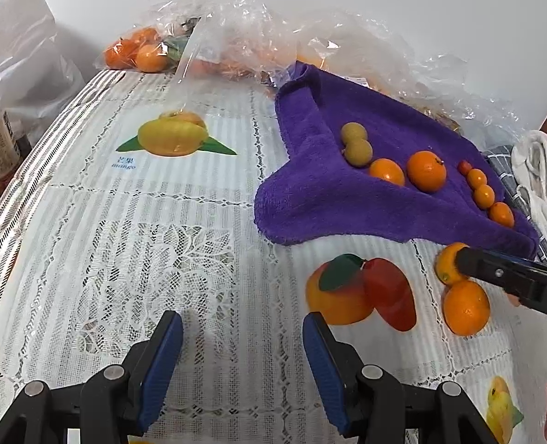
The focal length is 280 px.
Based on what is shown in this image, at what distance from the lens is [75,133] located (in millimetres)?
178

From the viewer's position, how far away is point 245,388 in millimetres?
108

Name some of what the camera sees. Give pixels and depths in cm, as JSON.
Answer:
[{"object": "purple towel", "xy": [339, 202], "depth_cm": 17.4}]

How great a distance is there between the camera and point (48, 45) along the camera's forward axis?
0.228 meters

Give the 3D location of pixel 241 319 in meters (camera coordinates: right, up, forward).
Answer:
(-0.015, -0.046, 0.129)

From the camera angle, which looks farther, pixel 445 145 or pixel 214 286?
pixel 445 145

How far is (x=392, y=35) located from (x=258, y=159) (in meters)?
0.328

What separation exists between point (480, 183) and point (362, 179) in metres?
0.264

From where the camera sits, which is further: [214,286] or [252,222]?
[252,222]

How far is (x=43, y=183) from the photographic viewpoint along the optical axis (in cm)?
14.1

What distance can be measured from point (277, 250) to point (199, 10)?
0.285 meters

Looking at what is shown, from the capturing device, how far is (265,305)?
138mm

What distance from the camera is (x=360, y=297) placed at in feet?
0.517

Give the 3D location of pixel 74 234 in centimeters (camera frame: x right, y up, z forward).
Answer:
(-10.8, -0.5, 12.7)

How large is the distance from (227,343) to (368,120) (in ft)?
1.023

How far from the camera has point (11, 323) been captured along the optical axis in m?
0.085

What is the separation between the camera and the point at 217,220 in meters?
0.163

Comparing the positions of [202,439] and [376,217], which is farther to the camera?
[376,217]
